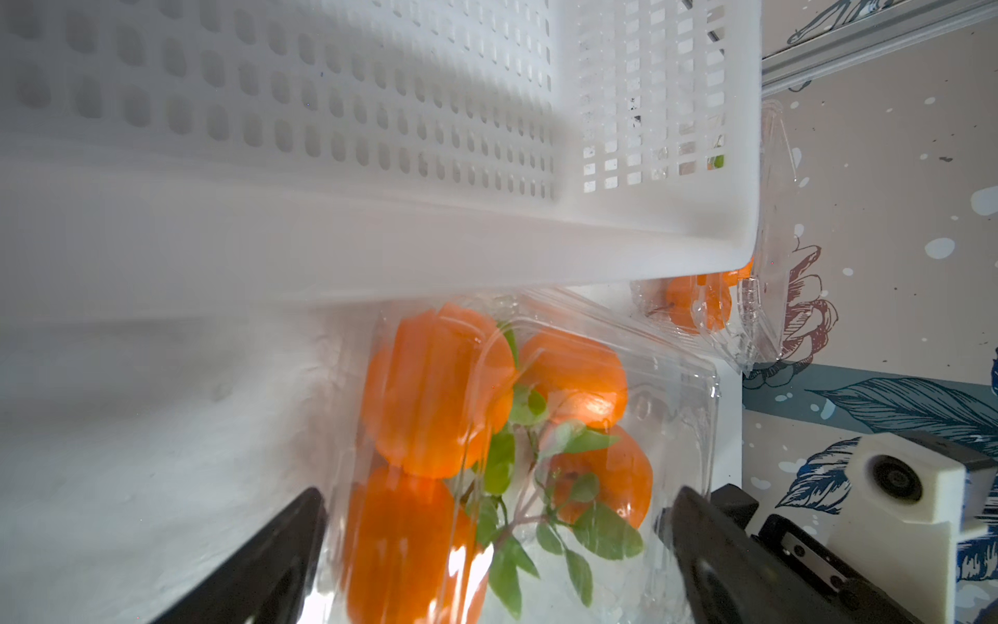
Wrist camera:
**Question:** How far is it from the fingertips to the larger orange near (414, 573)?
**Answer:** 4.9 cm in a straight line.

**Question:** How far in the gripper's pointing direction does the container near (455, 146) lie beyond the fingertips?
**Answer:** Roughly 13.8 cm ahead of the tips.

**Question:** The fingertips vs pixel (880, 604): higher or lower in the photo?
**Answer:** The fingertips are higher in the photo.

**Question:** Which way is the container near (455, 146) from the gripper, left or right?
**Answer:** Left, judging by the image.

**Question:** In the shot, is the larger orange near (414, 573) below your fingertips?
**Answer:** Yes.

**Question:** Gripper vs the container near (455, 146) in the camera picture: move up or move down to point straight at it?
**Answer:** Up in the wrist-cam view.

